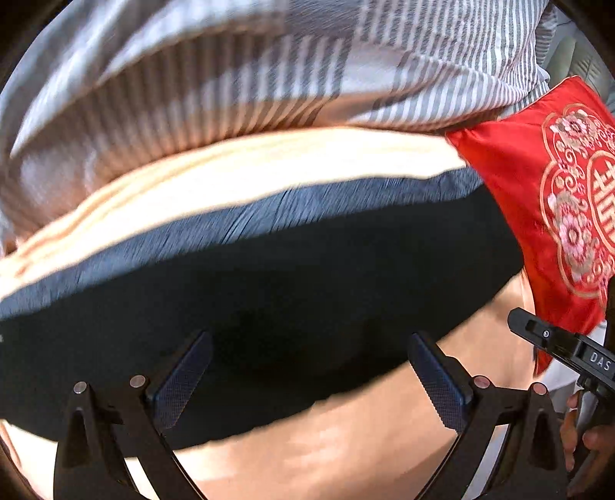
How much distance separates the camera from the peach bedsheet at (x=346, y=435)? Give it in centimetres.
15.3 centimeters

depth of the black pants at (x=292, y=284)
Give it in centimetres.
17.6 centimeters

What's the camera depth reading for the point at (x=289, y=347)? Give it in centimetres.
16.5 centimeters

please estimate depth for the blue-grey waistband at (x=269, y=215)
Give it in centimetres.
18.6 centimeters

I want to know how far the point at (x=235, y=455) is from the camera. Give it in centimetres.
13.9 centimeters

